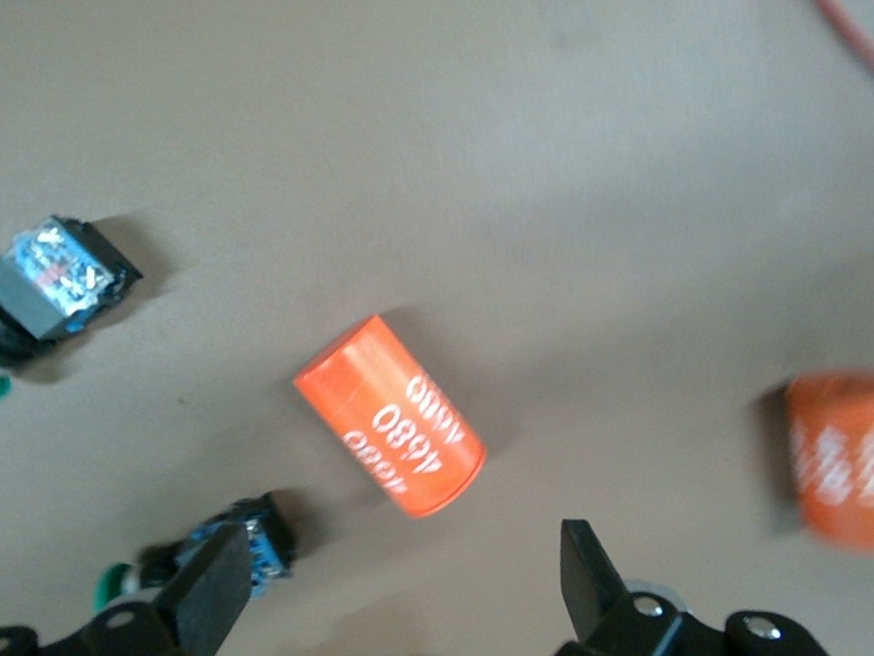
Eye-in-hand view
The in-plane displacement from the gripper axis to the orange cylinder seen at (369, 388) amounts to 1.9 cm to the left and 3.6 cm up.
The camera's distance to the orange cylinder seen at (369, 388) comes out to 21.4 cm.
